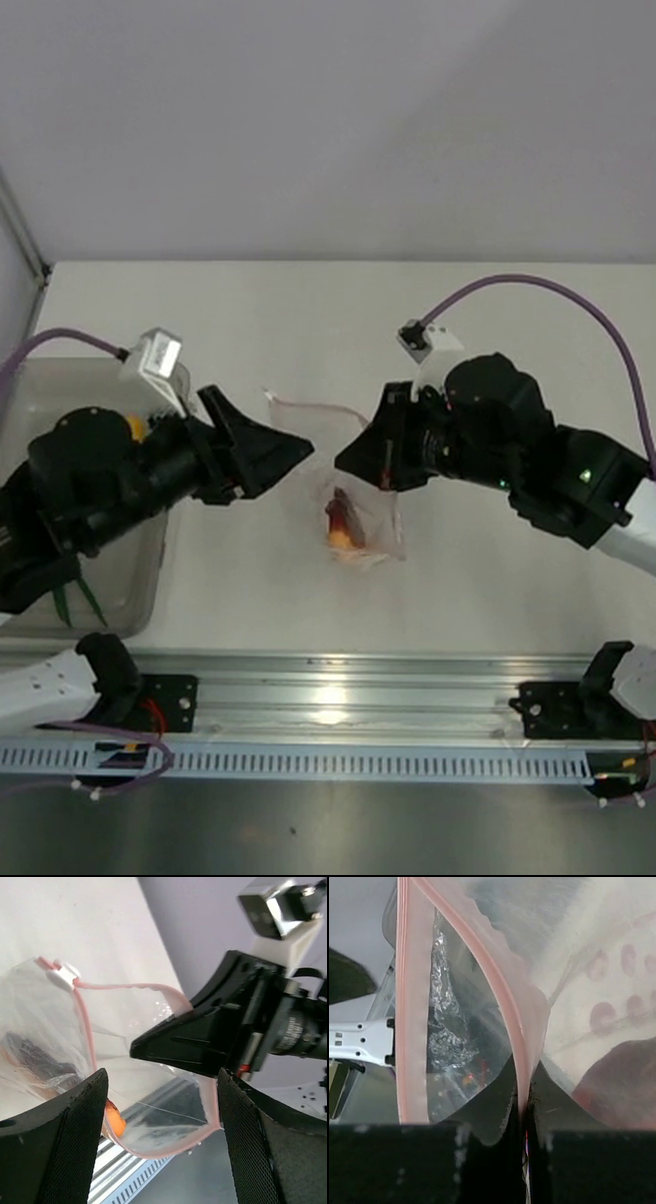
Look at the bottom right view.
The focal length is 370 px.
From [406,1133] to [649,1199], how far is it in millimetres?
22

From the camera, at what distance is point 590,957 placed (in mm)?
365

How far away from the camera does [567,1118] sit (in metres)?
0.08

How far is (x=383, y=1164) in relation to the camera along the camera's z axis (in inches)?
1.30

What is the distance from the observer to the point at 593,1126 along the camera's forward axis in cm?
7.4

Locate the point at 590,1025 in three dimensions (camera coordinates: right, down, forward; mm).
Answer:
(100, -16, 369)

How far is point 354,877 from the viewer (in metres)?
0.65

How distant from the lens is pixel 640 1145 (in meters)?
0.03

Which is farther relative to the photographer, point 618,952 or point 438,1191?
point 618,952

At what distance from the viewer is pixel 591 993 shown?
37.0cm

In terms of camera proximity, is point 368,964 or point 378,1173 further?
point 368,964

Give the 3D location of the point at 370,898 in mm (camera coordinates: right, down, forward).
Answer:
(-230, -268, 690)

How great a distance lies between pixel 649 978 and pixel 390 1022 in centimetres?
32.0

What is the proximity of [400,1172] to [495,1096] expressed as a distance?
7.4cm

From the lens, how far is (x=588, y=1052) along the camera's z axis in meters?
0.36

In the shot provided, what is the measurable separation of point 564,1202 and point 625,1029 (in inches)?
13.90

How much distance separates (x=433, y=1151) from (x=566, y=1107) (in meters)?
0.06

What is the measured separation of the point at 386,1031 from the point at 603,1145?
1.534ft

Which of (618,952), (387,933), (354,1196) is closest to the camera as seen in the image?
(354,1196)

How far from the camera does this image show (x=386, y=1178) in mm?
32

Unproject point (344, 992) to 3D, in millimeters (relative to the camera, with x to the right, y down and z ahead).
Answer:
(-74, -24, 184)

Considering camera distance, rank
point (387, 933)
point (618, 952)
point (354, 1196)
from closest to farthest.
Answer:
1. point (354, 1196)
2. point (618, 952)
3. point (387, 933)
